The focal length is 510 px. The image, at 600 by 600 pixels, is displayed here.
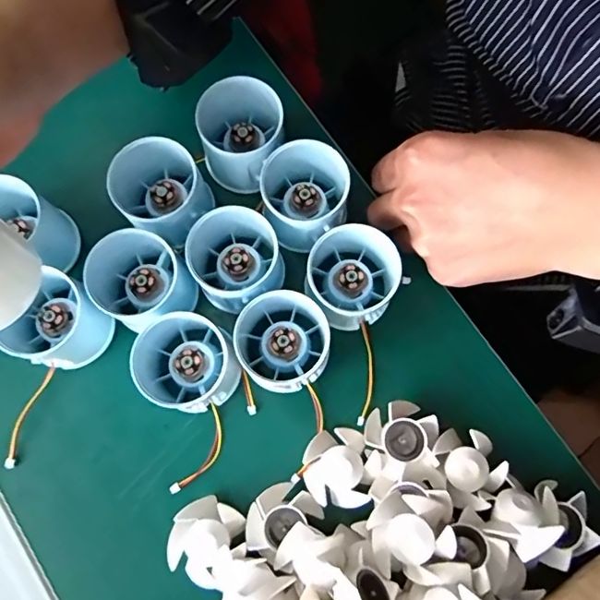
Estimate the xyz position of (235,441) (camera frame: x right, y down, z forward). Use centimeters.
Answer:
(-3.9, 8.6, 31.3)

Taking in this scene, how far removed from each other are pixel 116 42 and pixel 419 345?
0.793ft

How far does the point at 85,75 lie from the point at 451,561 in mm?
312

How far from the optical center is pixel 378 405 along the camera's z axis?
31.5cm

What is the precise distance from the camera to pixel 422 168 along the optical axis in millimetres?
272

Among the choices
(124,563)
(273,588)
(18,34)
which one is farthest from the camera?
(124,563)

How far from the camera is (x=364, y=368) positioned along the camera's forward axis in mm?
320

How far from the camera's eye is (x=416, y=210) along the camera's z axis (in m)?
0.276

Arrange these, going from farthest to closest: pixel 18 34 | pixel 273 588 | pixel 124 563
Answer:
pixel 124 563
pixel 273 588
pixel 18 34

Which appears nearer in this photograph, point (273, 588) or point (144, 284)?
point (273, 588)

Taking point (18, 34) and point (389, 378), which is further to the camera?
point (389, 378)

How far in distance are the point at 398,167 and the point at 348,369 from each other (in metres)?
0.124

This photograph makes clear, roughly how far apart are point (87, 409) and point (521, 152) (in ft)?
0.937

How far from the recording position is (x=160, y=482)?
1.014ft

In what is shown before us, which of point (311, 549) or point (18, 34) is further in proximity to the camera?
point (311, 549)

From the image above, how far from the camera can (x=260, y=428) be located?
314 mm

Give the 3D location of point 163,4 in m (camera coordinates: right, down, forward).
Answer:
(-0.066, -0.144, 0.251)

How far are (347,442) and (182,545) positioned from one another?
11.0 centimetres

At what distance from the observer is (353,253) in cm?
33.1

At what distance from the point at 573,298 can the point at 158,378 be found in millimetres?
241

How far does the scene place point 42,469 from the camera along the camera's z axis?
1.020 feet

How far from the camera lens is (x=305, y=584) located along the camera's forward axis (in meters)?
0.273

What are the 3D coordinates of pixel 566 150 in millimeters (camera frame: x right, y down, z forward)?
(129, -72, 249)
